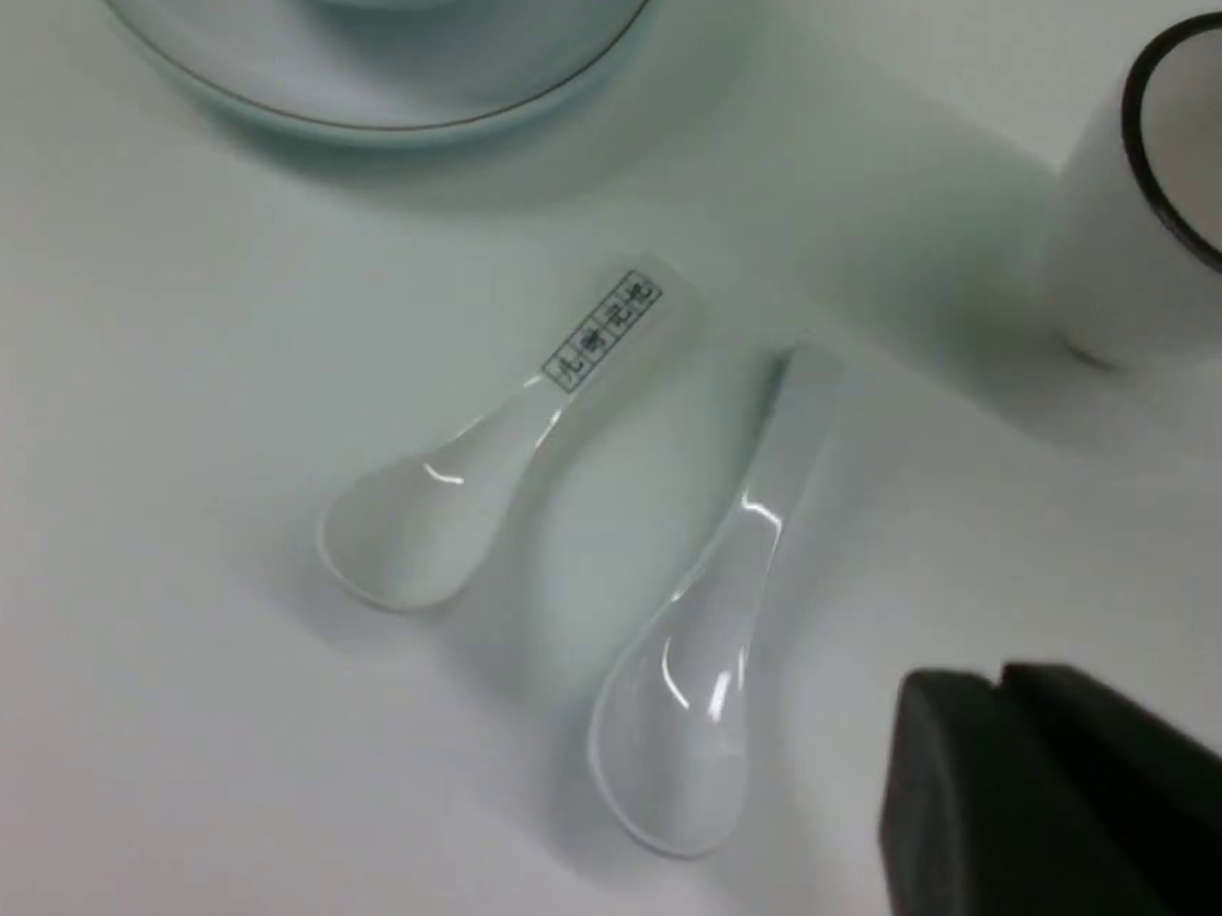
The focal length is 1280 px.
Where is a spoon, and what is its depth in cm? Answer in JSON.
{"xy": [409, 528], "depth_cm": 32.0}
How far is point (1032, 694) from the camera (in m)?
0.103
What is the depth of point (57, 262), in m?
0.343
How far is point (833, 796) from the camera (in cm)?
31.7
